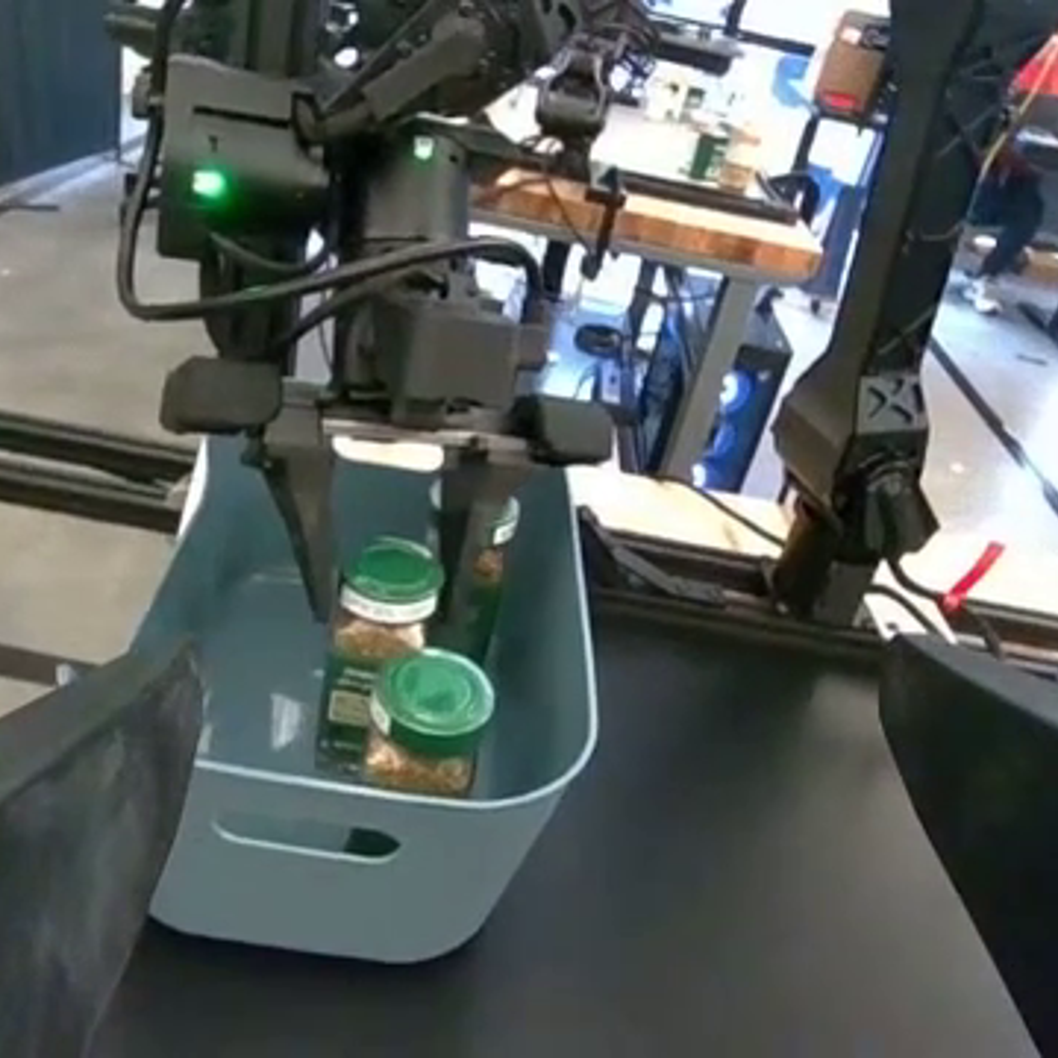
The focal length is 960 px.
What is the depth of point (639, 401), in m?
2.27
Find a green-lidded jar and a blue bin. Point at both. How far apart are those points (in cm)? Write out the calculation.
Green-lidded jar: pixel (430, 715), depth ≈ 34.1 cm
Blue bin: pixel (324, 865), depth ≈ 32.1 cm
Difference in the image plane ≈ 5.8 cm
Depth difference = 34.1 - 32.1 = 2.0 cm
Distance = sqrt(difference in the image plane^2 + depth difference^2) = sqrt(5.8^2 + 2.0^2) = 6.1 cm
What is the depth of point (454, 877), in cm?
33.0
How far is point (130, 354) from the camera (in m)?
2.54
